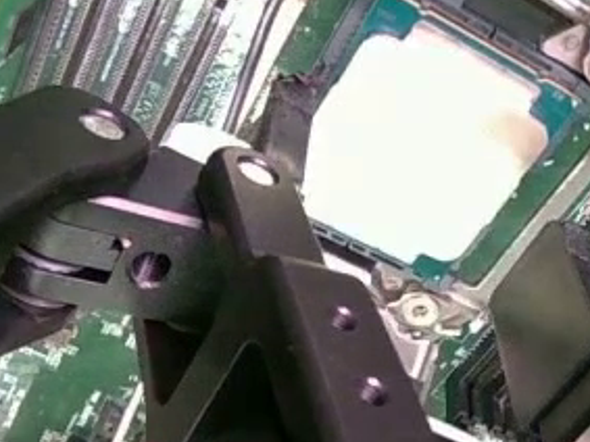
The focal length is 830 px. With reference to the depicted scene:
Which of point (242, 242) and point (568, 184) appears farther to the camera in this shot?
point (568, 184)

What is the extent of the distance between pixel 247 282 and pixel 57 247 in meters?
0.02

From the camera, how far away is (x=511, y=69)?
0.517ft

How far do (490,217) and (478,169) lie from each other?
1.2 cm

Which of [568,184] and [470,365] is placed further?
[470,365]

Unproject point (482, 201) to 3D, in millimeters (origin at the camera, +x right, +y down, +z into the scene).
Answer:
(39, -4, 170)

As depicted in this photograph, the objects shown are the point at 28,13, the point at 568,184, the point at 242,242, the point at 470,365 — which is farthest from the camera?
the point at 470,365

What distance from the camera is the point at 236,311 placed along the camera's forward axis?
3.75 inches

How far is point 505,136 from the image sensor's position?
0.533 feet

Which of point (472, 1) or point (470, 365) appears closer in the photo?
point (472, 1)

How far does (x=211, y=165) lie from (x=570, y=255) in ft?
0.22

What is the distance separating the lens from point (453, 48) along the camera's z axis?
0.509 ft

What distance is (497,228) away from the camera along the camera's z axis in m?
0.18

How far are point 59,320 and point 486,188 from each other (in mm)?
95

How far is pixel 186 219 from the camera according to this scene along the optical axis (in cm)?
10.6

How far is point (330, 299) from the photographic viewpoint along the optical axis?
0.09 m

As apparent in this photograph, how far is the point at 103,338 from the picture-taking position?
214 millimetres

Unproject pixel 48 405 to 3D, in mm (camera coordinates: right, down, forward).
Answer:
(-67, 51, 230)

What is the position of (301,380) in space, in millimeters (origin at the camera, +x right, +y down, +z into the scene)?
(1, 15, 77)

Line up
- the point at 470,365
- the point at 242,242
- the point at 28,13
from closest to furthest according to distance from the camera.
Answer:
the point at 242,242, the point at 28,13, the point at 470,365

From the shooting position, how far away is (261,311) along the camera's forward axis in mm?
89

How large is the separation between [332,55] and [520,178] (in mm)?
45

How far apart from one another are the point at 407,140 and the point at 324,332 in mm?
90
